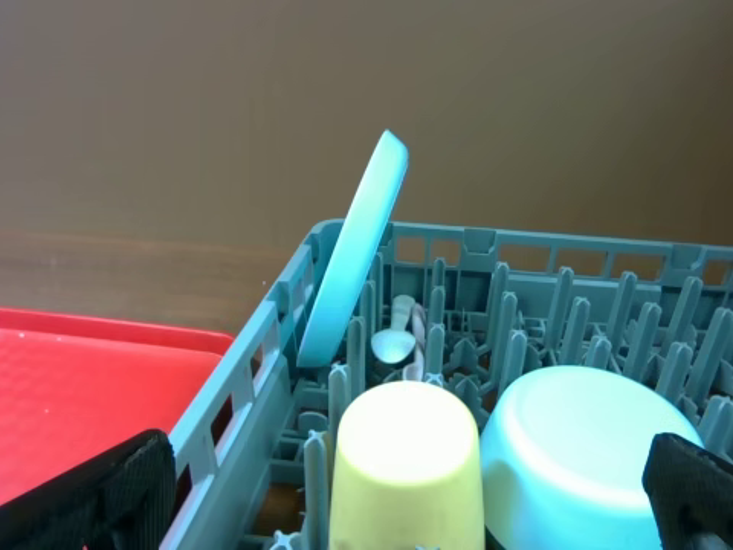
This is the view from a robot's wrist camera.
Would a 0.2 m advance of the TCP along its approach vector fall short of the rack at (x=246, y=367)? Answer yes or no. No.
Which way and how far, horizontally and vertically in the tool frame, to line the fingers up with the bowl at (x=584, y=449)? Right 0.079 m, down 0.096 m.
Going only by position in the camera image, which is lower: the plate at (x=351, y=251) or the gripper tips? The gripper tips.
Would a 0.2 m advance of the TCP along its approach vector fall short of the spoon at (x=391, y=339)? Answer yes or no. Yes.
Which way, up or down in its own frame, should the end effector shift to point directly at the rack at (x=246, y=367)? Down.
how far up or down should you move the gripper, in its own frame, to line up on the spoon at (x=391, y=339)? Down 0.127 m.
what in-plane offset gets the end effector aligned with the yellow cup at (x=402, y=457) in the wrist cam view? Left 0.004 m, down 0.073 m.
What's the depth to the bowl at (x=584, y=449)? 0.226 m.
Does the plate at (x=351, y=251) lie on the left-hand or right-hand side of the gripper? Left.
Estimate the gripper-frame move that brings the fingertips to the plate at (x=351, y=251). Left 0.036 m, down 0.039 m, forward 0.200 m.
